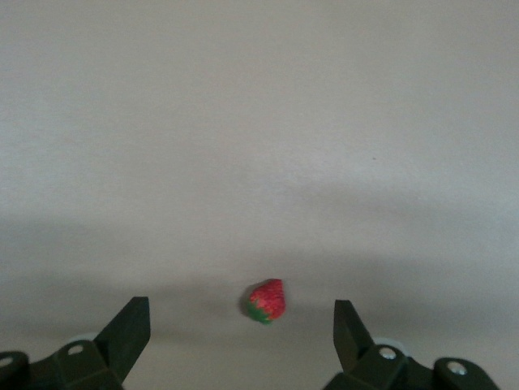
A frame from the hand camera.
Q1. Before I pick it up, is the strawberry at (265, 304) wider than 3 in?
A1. no

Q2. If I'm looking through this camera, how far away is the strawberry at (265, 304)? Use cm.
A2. 25.0

